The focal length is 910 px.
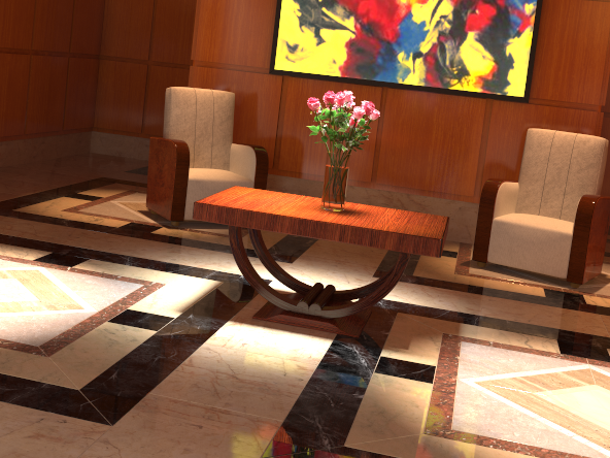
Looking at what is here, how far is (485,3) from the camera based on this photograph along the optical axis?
6.79 m

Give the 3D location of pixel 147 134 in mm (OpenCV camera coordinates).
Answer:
(-1718, -1028, 9861)

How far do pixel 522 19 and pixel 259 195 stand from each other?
10.0 feet

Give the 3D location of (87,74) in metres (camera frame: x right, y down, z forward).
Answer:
(-2.33, -1.64, 9.57)

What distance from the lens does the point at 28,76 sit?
8.33 meters

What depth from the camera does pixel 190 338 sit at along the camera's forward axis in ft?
13.2

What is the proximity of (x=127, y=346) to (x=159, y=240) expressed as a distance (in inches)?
84.7

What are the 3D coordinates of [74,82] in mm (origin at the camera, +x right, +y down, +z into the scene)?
(-2398, -1524, 9303)

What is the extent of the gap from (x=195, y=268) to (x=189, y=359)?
1575mm

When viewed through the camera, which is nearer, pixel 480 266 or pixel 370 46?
pixel 480 266

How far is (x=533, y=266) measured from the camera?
20.1 ft

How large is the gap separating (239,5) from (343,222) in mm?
3526

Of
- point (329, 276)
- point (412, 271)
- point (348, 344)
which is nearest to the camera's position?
point (348, 344)

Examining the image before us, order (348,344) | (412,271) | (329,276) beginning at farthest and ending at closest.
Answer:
(412,271) → (329,276) → (348,344)

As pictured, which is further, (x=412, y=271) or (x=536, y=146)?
(x=536, y=146)

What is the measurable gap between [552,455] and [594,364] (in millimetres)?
1246

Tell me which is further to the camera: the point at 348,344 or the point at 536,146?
the point at 536,146

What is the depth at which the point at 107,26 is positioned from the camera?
974cm

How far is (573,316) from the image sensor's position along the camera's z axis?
5293mm

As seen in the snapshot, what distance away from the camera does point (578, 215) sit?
5.94 metres

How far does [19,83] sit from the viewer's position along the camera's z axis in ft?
26.8

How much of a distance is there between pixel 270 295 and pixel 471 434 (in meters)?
1.39

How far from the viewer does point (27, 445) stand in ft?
9.19
